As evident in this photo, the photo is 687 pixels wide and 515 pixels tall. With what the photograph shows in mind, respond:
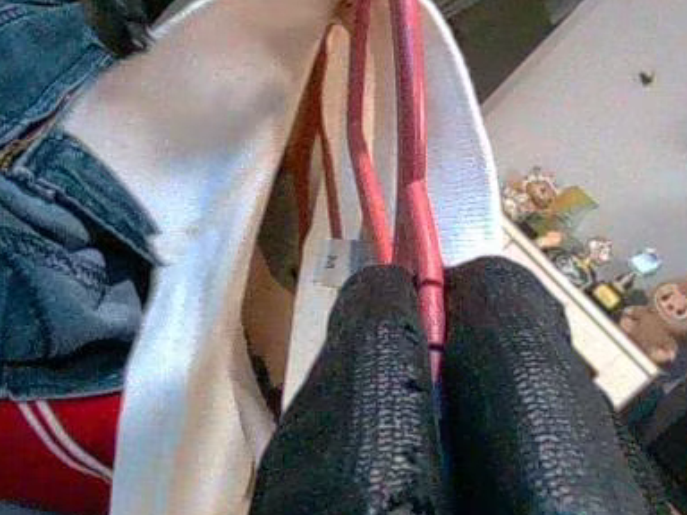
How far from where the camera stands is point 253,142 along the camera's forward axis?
187 millimetres

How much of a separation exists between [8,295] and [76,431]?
5.9 cm

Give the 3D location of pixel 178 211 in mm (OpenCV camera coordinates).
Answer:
(-44, -12, 195)

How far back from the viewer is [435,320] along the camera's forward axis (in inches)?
3.25

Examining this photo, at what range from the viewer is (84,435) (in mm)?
287

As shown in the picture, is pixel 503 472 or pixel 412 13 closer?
pixel 503 472

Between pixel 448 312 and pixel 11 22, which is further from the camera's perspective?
pixel 11 22

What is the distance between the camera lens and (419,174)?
0.100 meters

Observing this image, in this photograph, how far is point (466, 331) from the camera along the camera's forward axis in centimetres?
7.6

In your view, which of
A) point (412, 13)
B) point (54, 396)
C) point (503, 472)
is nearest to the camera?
point (503, 472)

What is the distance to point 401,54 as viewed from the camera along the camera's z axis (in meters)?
0.103

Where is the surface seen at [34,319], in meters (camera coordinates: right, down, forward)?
(-0.117, 0.023, 0.279)

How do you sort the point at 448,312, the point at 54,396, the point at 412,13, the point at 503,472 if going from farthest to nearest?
the point at 54,396, the point at 412,13, the point at 448,312, the point at 503,472

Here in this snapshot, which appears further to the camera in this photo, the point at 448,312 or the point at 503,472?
the point at 448,312

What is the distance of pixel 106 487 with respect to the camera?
0.965 feet

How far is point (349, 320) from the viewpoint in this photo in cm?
7.5

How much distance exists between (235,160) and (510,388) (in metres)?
0.136

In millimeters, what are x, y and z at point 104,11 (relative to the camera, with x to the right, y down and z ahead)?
(-54, -56, 162)

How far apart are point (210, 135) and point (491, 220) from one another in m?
0.088

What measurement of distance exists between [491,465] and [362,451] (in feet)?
0.038

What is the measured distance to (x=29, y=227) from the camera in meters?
0.297

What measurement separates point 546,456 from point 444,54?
10.0 centimetres

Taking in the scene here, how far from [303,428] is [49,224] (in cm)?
28.3
